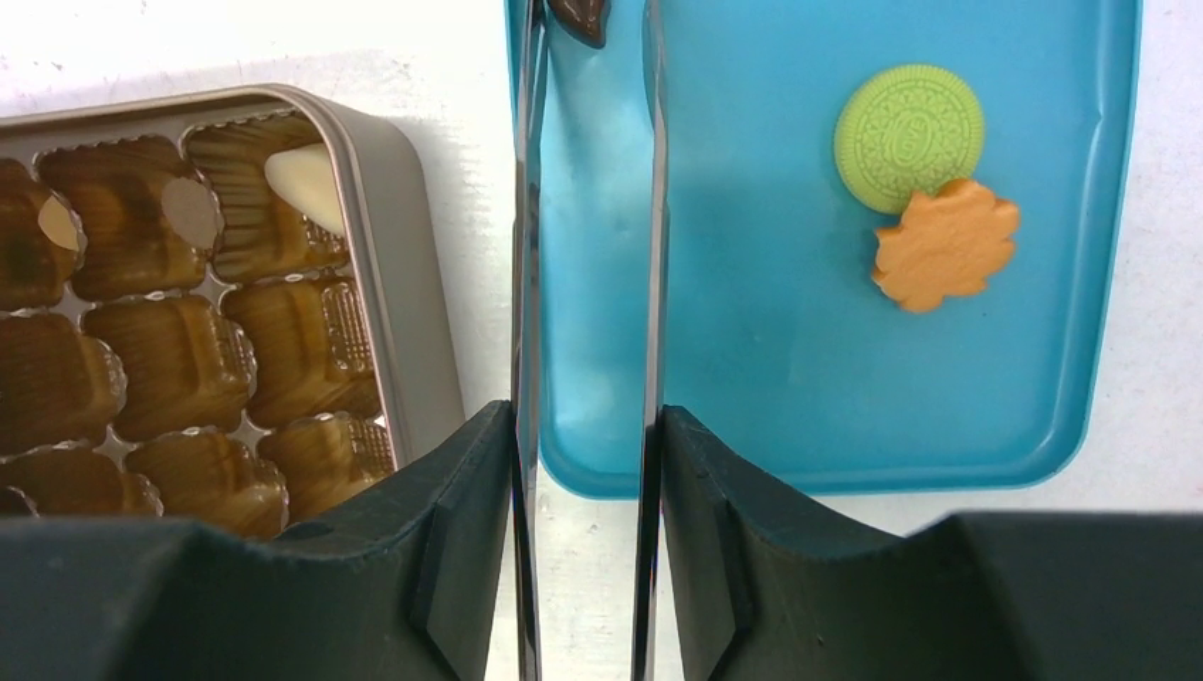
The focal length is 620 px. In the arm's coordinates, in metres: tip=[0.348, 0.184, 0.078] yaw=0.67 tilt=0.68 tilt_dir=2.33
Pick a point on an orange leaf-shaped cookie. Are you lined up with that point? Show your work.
Orange leaf-shaped cookie: at (945, 246)
Where the gripper would land if it went straight down: (600, 353)
Gap right in the image ≈ 0.104 m
Gap up in the image ≈ 0.040 m
Image right, in the arm's axes = (cos(yaw), sin(yaw)) = (cos(0.67), sin(0.67)) = (0.784, 0.621)
Image up, in the arm's axes = (-sin(yaw), cos(yaw)) = (-0.621, 0.784)
Move = gap right * image right + gap up * image up = 0.104 * (0.784, 0.621) + 0.040 * (-0.621, 0.784) = (0.057, 0.096) m
New position = tip + move = (0.348, 0.184) + (0.057, 0.096) = (0.405, 0.280) m
Distance to move = sqrt(0.057^2 + 0.096^2) = 0.112 m
Lined up (within 0.02 m)? 0.112 >= 0.02, so no
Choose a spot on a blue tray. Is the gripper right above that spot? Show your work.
Blue tray: at (795, 385)
Where the gripper would land if it went straight down: (600, 353)
Gap right in the image ≈ 0.067 m
Gap up in the image ≈ -0.010 m
Image right, in the arm's axes = (cos(yaw), sin(yaw)) = (cos(0.67), sin(0.67)) = (0.784, 0.621)
Image up, in the arm's axes = (-sin(yaw), cos(yaw)) = (-0.621, 0.784)
Move = gap right * image right + gap up * image up = 0.067 * (0.784, 0.621) + (-0.010) * (-0.621, 0.784) = (0.059, 0.034) m
New position = tip + move = (0.348, 0.184) + (0.059, 0.034) = (0.407, 0.218) m
Distance to move = sqrt(0.059^2 + 0.034^2) = 0.068 m
Lined up (within 0.02 m)? 0.068 >= 0.02, so no
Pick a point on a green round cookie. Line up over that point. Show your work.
Green round cookie: at (908, 138)
Where the gripper would land if it went straight down: (600, 353)
Gap right in the image ≈ 0.094 m
Gap up in the image ≈ 0.072 m
Image right, in the arm's axes = (cos(yaw), sin(yaw)) = (cos(0.67), sin(0.67)) = (0.784, 0.621)
Image up, in the arm's axes = (-sin(yaw), cos(yaw)) = (-0.621, 0.784)
Move = gap right * image right + gap up * image up = 0.094 * (0.784, 0.621) + 0.072 * (-0.621, 0.784) = (0.029, 0.115) m
New position = tip + move = (0.348, 0.184) + (0.029, 0.115) = (0.377, 0.299) m
Distance to move = sqrt(0.029^2 + 0.115^2) = 0.119 m
Lined up already (within 0.02 m)? 0.119 >= 0.02, so no
